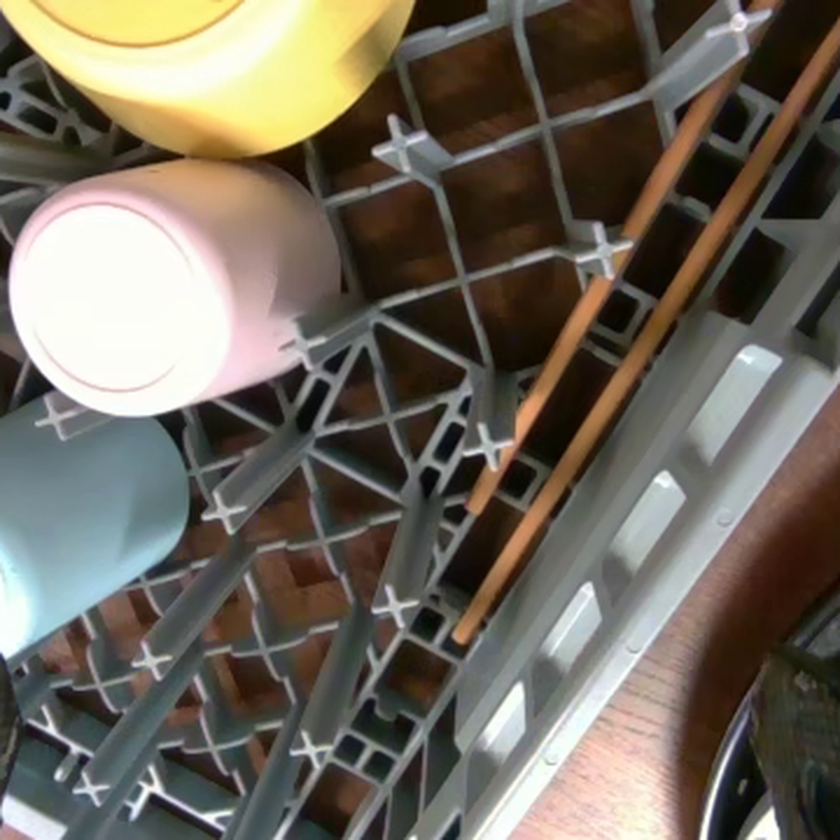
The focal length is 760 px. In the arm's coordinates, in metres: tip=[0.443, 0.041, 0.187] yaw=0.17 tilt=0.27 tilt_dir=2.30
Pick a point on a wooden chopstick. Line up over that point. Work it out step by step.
Wooden chopstick: at (838, 38)
Going straight down, the gripper lands at: (463, 408)
Gap right in the picture ≈ 0.088 m
Gap up in the picture ≈ 0.104 m
Picture right, in the arm's axes = (cos(yaw), sin(yaw)) = (cos(0.17), sin(0.17)) = (0.986, 0.169)
Picture up, in the arm's axes = (-sin(yaw), cos(yaw)) = (-0.169, 0.986)
Move = gap right × picture right + gap up × picture up = 0.088 × (0.986, 0.169) + 0.104 × (-0.169, 0.986) = (0.069, 0.117) m
New position = tip + move = (0.443, 0.041) + (0.069, 0.117) = (0.512, 0.158) m
Length of the move = √(0.069² + 0.117²) = 0.136 m
Lined up to begin with (within 0.02 m)? 0.136 ≥ 0.02, so no
